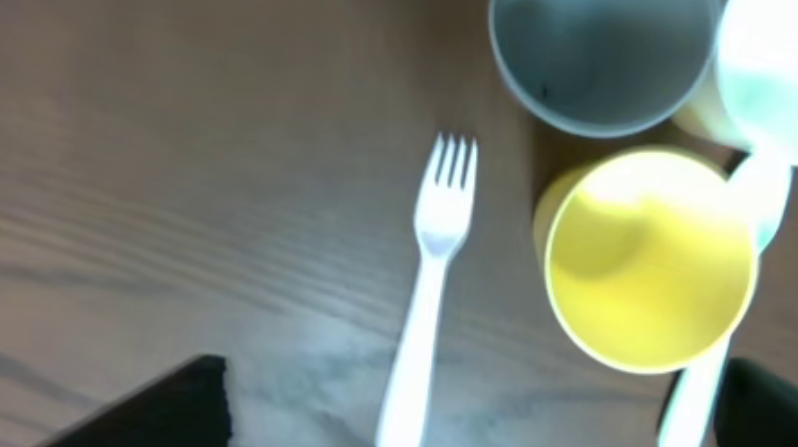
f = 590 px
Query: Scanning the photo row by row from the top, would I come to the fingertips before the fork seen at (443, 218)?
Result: No.
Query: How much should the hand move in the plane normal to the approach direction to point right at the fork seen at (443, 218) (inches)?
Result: Move the gripper 0.4in left and 2.5in down.
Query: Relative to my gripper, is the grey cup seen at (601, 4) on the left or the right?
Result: Going by the photo, right.
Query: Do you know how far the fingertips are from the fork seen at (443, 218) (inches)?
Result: roughly 7.1in
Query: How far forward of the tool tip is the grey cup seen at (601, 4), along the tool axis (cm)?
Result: Around 19.6cm forward.
